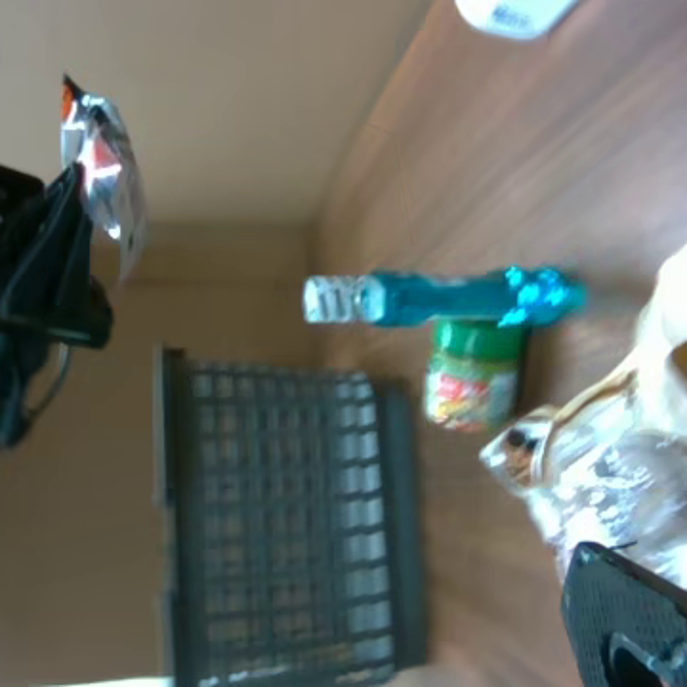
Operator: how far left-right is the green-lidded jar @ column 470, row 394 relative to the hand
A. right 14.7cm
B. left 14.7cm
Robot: A.
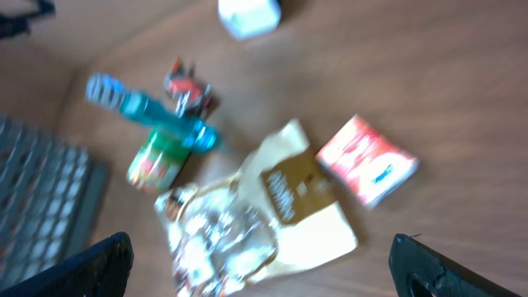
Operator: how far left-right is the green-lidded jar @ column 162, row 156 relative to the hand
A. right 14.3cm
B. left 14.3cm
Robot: B.
